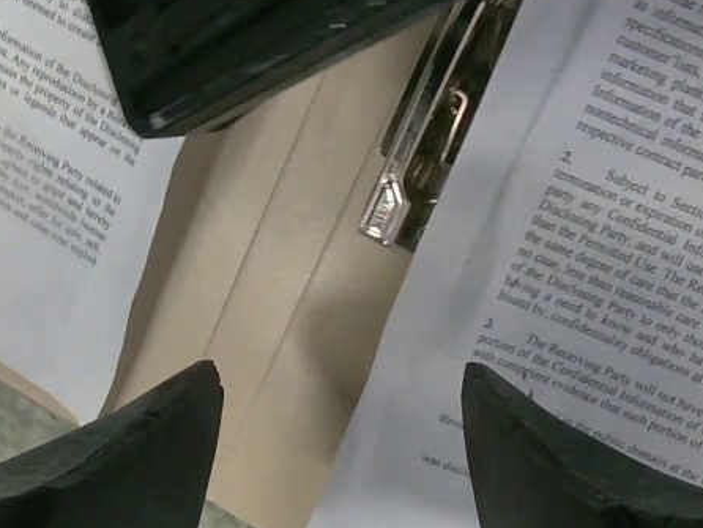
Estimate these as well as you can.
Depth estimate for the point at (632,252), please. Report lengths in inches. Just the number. 6.4
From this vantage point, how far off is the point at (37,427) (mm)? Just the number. 213
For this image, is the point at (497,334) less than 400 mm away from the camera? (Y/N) Y
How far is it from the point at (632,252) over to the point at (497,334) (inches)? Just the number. 1.6
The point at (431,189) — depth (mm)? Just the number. 169
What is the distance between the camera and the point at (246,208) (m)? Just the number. 0.183
